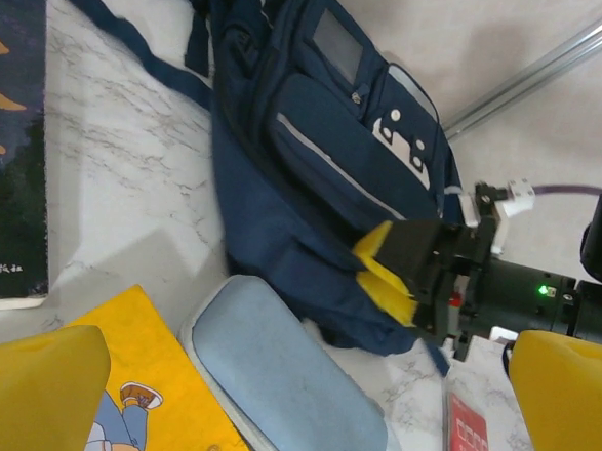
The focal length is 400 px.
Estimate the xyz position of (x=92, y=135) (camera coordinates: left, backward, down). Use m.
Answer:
(0.146, -0.281, -0.063)

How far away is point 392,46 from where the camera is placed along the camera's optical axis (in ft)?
2.045

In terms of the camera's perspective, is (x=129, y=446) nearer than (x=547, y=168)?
Yes

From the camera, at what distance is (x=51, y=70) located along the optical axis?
281mm

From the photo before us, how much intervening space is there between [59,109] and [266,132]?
145 mm

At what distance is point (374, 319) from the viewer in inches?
12.52

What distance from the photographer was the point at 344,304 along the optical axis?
0.305 m

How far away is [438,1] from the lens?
1.832 feet

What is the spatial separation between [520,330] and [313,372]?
13.6 centimetres

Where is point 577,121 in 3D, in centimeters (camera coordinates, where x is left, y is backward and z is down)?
(-46.4, -66.0, -17.4)

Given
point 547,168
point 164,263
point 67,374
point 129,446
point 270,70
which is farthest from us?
point 547,168

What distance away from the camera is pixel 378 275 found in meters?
0.285

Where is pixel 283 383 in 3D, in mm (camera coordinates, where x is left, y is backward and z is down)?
(11, -253, 100)

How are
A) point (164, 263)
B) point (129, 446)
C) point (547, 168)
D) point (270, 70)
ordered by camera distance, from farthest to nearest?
point (547, 168) → point (270, 70) → point (164, 263) → point (129, 446)

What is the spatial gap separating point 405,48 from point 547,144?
30.4 cm

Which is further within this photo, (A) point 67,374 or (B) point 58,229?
(B) point 58,229

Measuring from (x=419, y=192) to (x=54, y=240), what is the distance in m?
0.349

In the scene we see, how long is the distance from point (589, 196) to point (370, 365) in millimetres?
498

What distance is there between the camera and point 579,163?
645mm

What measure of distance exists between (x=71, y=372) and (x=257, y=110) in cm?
27.9

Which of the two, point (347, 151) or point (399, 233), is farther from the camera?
point (347, 151)

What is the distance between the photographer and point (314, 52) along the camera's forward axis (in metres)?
0.426

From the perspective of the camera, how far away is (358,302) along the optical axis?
309 millimetres
